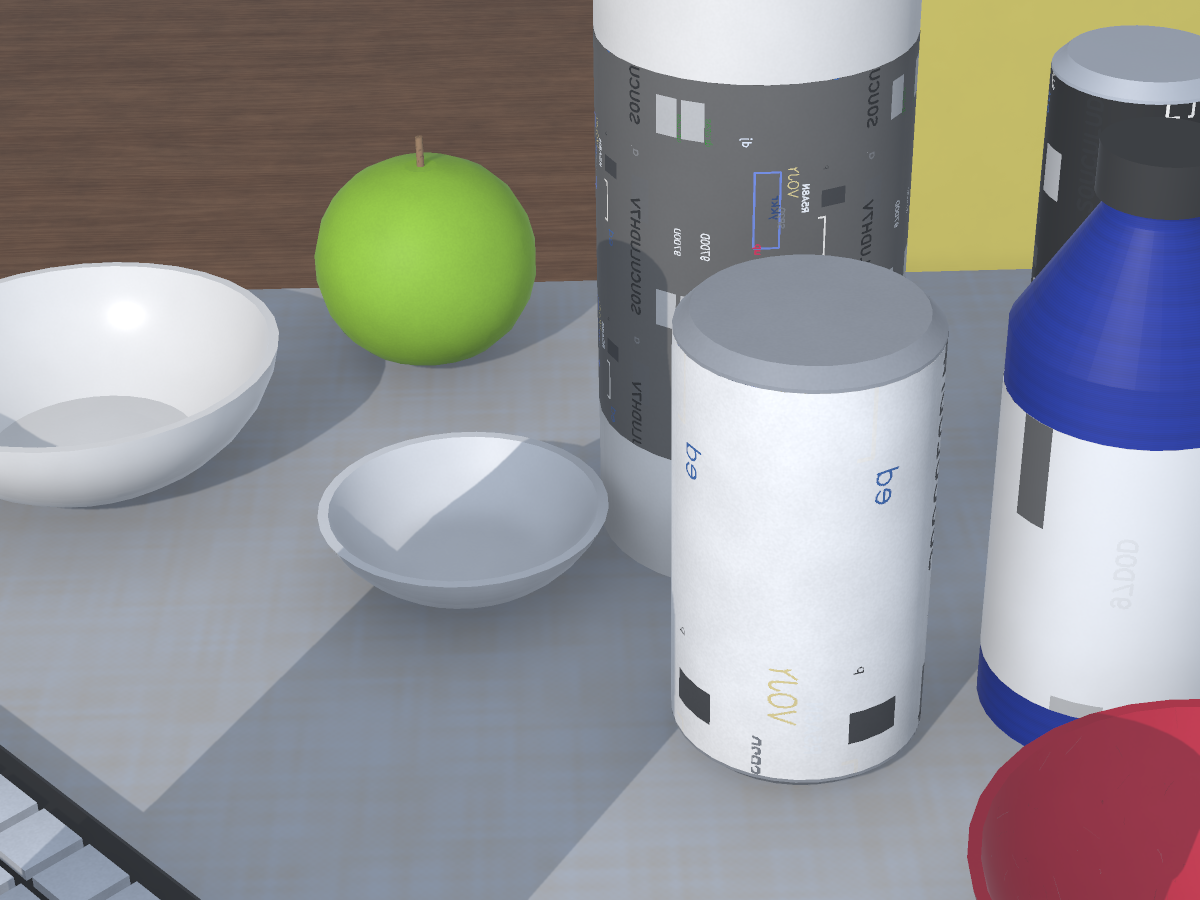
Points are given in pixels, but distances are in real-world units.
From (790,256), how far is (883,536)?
0.08 meters

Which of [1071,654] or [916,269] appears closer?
[1071,654]

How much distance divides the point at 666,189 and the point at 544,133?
2311 mm

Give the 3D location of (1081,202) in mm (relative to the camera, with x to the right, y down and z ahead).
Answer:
(138, -71, 651)

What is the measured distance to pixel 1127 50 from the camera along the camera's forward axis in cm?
65.0

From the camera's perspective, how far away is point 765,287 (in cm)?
55.1

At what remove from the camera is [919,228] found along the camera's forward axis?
247.1 centimetres

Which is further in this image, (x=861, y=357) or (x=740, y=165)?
(x=740, y=165)

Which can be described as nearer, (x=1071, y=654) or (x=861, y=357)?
(x=861, y=357)

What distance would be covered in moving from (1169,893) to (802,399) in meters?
0.15

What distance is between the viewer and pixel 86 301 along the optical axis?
75.7 cm

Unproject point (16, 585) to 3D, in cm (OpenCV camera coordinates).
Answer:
(-17.0, 4.0, 66.3)

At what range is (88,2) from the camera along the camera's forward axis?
3.33m

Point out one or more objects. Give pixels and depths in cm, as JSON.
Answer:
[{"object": "bowl", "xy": [463, 517], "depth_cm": 68.3}, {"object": "bottle", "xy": [1102, 454], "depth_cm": 53.8}]

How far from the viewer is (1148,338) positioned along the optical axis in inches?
20.73

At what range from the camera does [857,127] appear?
0.59m

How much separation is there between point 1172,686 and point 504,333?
27.8cm

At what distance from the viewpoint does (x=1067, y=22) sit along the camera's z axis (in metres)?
2.35
